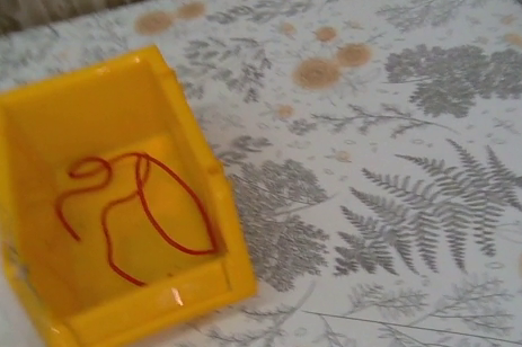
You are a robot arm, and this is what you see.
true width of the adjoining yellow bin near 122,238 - 12.1 cm
